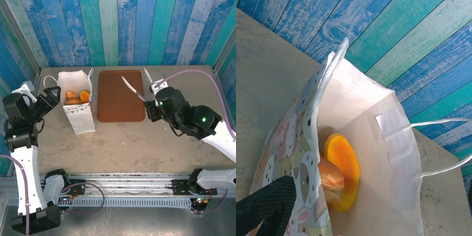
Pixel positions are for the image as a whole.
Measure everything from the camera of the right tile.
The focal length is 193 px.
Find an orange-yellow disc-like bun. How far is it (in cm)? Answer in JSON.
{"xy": [344, 167], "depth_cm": 30.7}
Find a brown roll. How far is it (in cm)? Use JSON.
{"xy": [331, 179], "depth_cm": 22.7}
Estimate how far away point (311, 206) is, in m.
0.154
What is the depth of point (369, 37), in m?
0.558
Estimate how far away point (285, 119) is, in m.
0.256
